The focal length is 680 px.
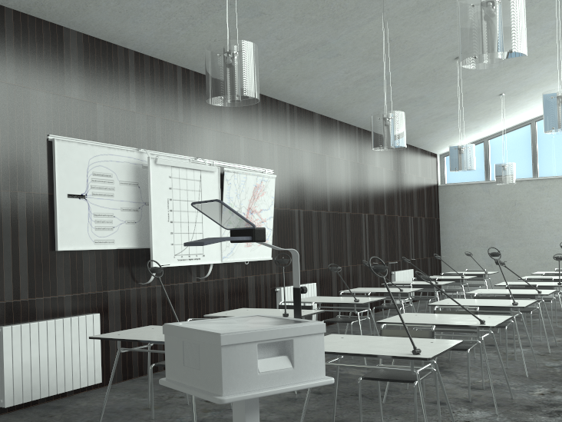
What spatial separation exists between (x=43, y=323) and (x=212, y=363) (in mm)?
3213

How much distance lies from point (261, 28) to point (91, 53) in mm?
1837

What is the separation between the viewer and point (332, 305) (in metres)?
10.5

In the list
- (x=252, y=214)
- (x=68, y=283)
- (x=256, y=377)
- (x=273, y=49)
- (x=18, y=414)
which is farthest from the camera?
(x=252, y=214)

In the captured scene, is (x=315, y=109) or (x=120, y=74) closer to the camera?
(x=120, y=74)

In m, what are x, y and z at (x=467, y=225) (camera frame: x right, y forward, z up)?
(4.22, 15.46, -0.33)

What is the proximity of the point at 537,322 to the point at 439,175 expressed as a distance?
6.27 meters

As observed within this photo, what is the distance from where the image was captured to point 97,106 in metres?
6.37

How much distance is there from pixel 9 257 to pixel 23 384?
102 cm

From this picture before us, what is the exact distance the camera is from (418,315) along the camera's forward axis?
223 inches

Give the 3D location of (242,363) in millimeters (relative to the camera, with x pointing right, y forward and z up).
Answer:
(-161, 2800, -633)

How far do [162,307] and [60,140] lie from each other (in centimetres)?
207

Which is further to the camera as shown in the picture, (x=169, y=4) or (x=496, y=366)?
(x=496, y=366)

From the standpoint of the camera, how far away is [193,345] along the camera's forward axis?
2933mm

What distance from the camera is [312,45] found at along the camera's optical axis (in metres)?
8.02

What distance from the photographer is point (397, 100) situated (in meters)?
11.0

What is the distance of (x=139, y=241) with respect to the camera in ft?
21.9

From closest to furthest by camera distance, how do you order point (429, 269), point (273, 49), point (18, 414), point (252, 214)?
1. point (18, 414)
2. point (273, 49)
3. point (252, 214)
4. point (429, 269)

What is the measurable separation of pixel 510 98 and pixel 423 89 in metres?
2.89

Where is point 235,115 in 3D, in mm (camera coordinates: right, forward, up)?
(-565, 8431, 1172)

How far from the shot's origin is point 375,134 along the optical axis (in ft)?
23.2

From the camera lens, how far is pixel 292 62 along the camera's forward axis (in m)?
8.32
